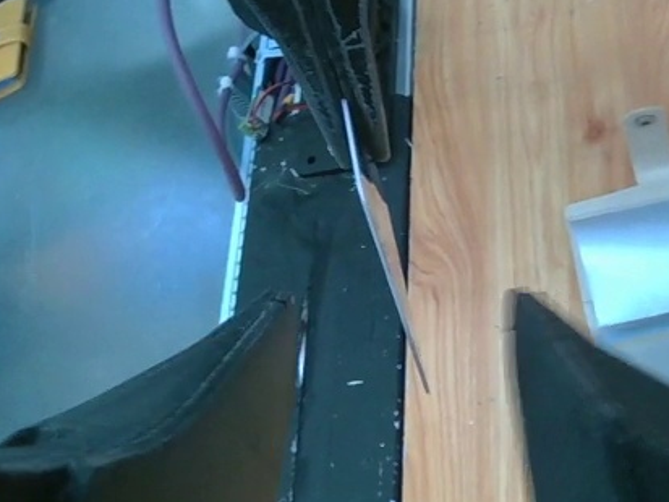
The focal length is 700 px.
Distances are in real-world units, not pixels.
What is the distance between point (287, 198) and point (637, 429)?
40.9 cm

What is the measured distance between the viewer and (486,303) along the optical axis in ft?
1.25

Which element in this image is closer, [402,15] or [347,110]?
[347,110]

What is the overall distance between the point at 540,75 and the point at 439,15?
9.5 centimetres

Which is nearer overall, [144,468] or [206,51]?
[144,468]

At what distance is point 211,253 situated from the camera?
49.0 cm

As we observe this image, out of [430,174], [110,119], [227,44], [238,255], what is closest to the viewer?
[430,174]

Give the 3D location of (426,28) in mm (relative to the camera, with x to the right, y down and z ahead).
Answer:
(65, -154, 472)

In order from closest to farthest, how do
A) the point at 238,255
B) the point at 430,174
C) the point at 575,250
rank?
the point at 575,250 → the point at 430,174 → the point at 238,255

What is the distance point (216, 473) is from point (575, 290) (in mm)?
307

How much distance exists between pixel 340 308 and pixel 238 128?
0.17 m

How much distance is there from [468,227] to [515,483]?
144mm

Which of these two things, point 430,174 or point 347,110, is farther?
point 430,174

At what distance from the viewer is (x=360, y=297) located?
42.1cm

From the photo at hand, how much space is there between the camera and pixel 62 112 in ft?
2.09

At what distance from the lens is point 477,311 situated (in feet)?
1.26

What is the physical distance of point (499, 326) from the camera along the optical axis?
0.37m

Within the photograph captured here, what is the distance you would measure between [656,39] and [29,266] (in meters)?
0.49

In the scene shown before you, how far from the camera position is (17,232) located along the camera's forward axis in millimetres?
603

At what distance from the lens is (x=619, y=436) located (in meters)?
0.07

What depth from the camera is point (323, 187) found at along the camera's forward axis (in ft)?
1.51

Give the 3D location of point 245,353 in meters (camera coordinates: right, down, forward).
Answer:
(-0.013, 0.015, 0.105)

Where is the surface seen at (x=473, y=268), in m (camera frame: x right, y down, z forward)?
(0.081, 0.010, 0.394)
